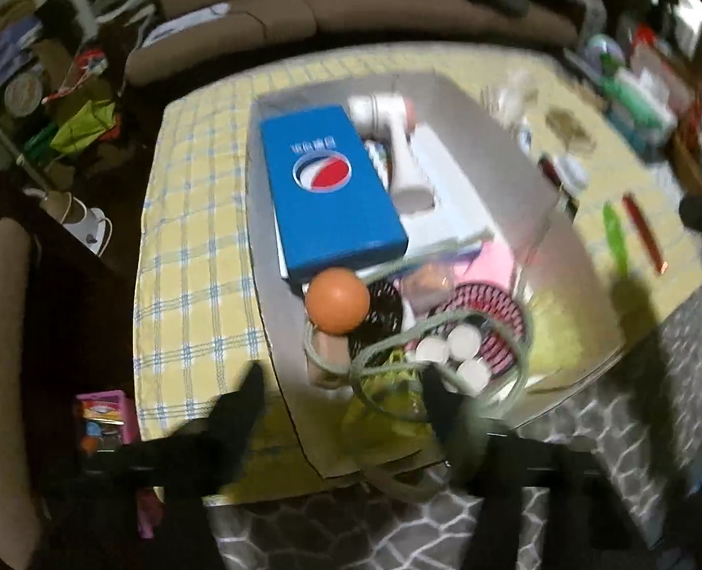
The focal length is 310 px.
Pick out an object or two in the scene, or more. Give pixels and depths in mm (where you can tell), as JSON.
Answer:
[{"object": "round brush", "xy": [488, 318], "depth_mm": 171}, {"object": "cardboard box", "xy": [270, 277], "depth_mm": 174}, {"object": "grey-green cord", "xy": [403, 337]}, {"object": "orange ball", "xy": [336, 299], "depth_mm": 169}, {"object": "blue Pepsi box", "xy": [329, 189], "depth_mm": 201}, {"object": "yellow checked tablecloth", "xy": [185, 247], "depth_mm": 254}]

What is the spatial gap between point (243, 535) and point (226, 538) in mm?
15

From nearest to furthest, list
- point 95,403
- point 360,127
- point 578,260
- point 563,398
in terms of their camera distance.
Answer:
point 563,398
point 578,260
point 360,127
point 95,403

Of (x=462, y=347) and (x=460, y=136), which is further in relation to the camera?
(x=460, y=136)

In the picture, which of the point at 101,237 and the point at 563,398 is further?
the point at 101,237

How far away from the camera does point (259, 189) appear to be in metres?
0.20

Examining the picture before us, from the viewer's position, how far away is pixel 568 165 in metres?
0.27

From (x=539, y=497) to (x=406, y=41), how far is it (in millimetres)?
1134

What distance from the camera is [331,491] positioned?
174 mm

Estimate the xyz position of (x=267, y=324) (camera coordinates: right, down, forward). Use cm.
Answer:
(-4.3, 2.0, 15.3)

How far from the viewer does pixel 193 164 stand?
301mm

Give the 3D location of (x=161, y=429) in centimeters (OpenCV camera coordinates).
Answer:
(-14.8, 11.4, 18.8)

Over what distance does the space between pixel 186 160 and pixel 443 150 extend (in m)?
0.29

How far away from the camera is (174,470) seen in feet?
0.19

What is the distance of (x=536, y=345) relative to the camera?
0.17 metres

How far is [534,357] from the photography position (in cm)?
16.6

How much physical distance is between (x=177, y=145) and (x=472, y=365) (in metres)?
0.40

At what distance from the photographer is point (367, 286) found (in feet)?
0.64
